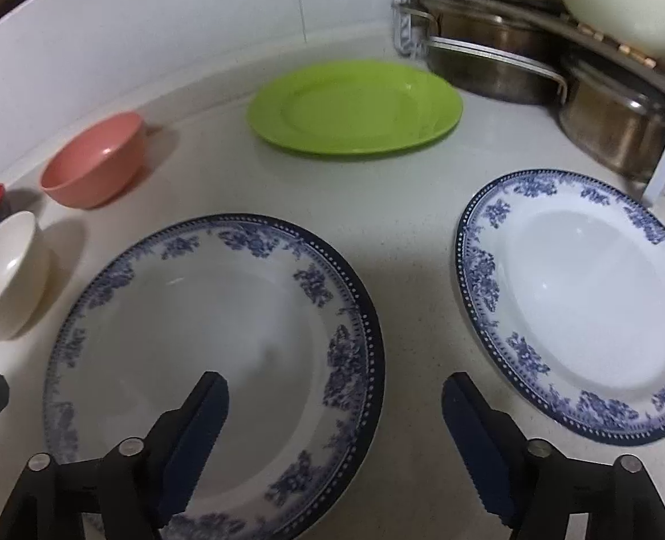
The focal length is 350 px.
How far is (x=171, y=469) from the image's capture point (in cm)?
6.4

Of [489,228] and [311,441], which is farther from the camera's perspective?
[489,228]

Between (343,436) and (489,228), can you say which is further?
(489,228)

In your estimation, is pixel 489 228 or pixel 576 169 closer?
pixel 489 228

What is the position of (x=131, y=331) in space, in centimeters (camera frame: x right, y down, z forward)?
(-13.2, 3.9, 20.1)

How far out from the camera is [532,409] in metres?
0.149

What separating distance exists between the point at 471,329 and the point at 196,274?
0.577 ft

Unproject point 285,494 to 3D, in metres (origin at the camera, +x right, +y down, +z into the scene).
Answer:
(-0.021, 0.098, 0.130)

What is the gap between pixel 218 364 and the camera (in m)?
0.182

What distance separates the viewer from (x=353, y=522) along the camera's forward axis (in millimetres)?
128

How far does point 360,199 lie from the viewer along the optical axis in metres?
0.252

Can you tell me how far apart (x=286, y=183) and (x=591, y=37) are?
0.296 m

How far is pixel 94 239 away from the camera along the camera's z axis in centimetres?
26.3

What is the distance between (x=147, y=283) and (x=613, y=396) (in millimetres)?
301

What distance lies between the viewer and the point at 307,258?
0.207 m

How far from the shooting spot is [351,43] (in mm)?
404

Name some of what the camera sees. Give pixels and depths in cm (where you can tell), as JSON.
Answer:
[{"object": "pink bowl", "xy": [93, 167]}, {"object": "large blue-patterned plate", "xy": [216, 321], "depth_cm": 19.9}, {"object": "cream bowl", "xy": [2, 281]}, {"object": "green plate", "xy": [356, 110], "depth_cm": 33.7}, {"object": "white tabletop", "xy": [193, 150], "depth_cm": 32.8}]

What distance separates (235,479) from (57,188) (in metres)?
0.278
